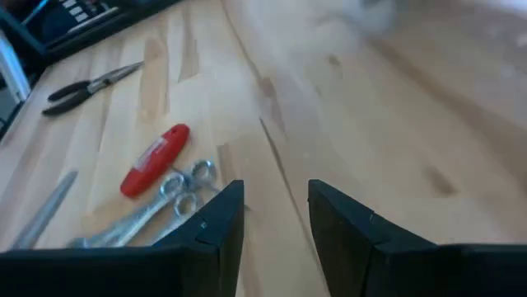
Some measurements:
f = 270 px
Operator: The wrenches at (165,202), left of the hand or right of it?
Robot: My answer: left.
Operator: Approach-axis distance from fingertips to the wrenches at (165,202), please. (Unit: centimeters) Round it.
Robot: The wrenches at (165,202) is 8 cm ahead.
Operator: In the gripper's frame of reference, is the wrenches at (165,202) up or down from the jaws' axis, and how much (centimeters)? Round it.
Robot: You need 5 cm down.
